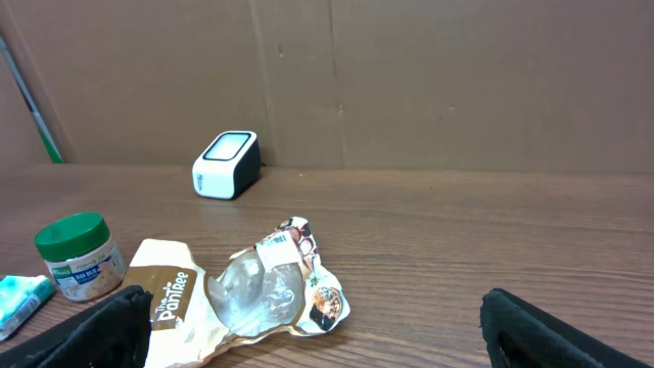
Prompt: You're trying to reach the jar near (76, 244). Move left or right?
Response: left

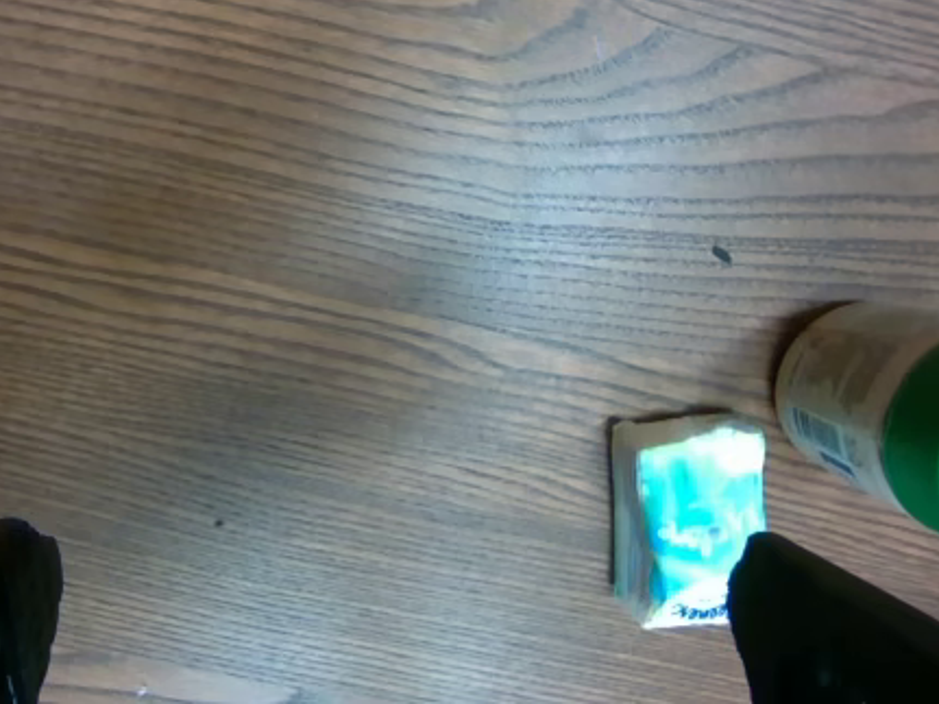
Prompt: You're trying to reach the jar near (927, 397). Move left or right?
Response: right

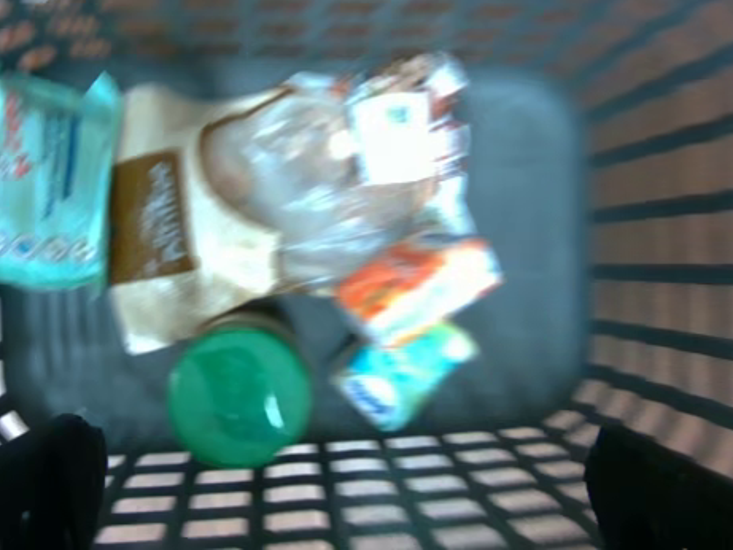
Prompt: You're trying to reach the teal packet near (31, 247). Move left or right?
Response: left

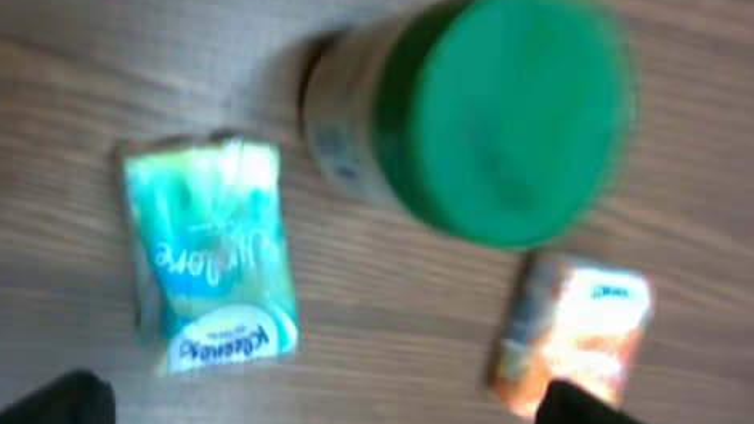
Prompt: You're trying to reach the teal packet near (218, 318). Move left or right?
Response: left

